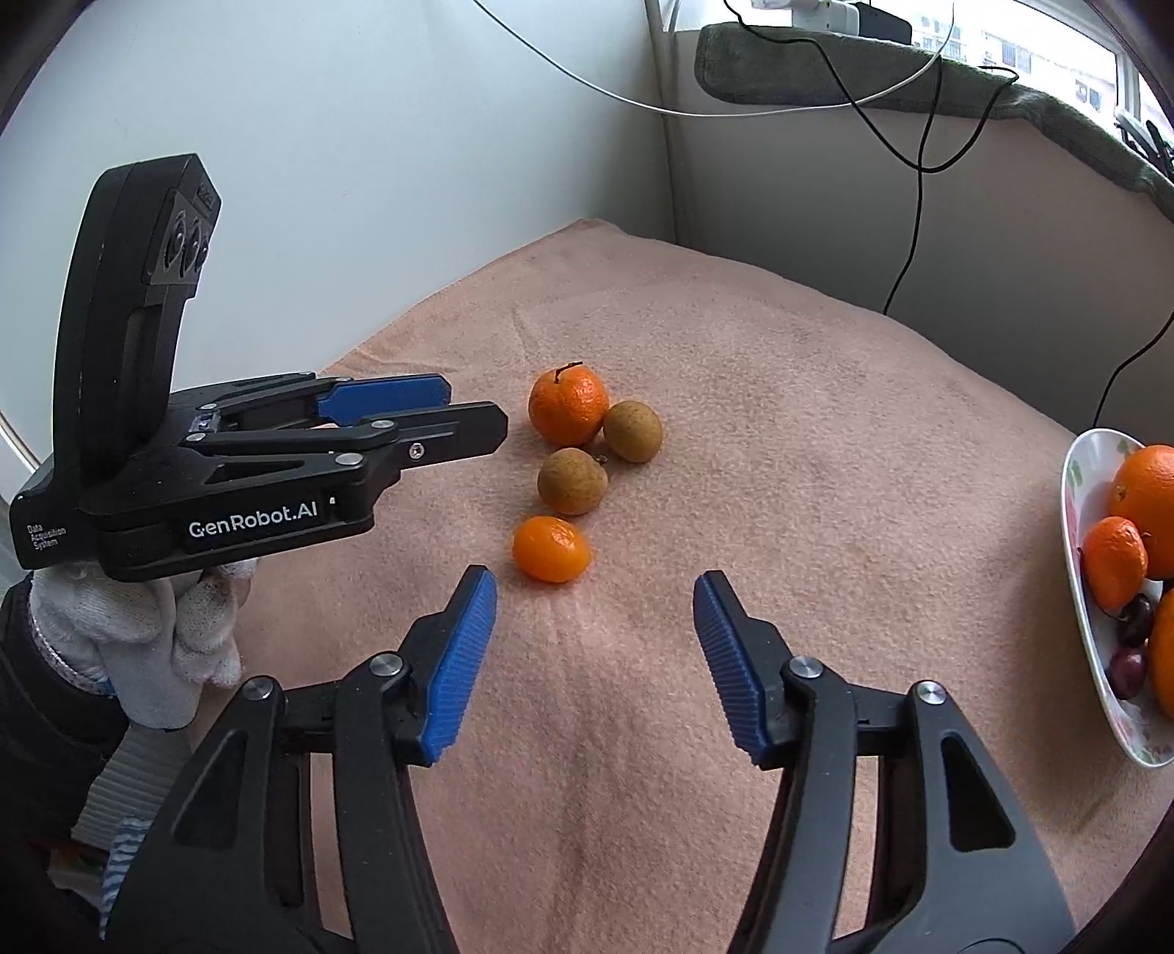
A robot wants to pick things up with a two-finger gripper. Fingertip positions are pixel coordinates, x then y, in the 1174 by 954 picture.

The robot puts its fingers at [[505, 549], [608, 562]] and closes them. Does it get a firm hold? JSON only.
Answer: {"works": true}

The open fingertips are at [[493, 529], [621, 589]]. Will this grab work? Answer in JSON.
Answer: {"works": true}

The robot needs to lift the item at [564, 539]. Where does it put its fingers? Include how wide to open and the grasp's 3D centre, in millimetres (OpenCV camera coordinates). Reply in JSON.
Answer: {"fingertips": [[486, 558], [627, 542]], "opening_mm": 55, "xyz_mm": [-14, 33, 168]}

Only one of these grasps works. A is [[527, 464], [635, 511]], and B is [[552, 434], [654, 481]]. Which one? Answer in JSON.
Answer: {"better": "A", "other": "slips"}

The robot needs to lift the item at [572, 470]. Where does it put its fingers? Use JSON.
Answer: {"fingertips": [[517, 509], [632, 472]]}

